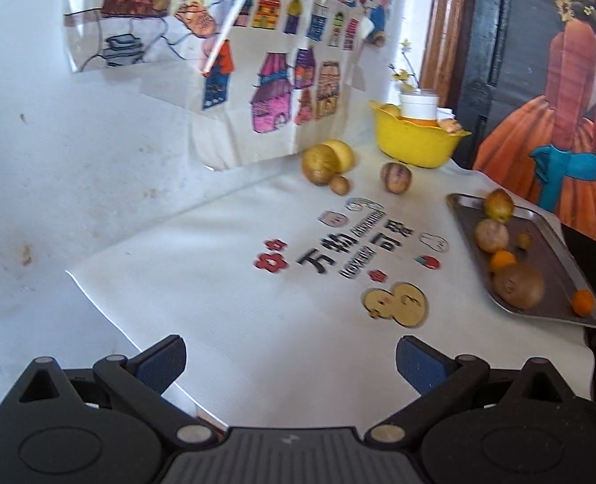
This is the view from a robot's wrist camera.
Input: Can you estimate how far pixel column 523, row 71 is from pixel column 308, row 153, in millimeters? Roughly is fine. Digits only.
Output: 743
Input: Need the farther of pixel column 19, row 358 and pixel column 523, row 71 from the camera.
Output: pixel column 523, row 71
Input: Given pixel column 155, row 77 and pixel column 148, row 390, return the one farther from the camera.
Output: pixel column 155, row 77
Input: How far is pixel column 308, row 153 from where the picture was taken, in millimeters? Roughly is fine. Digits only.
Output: 472
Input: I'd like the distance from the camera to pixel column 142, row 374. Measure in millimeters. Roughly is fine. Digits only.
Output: 92
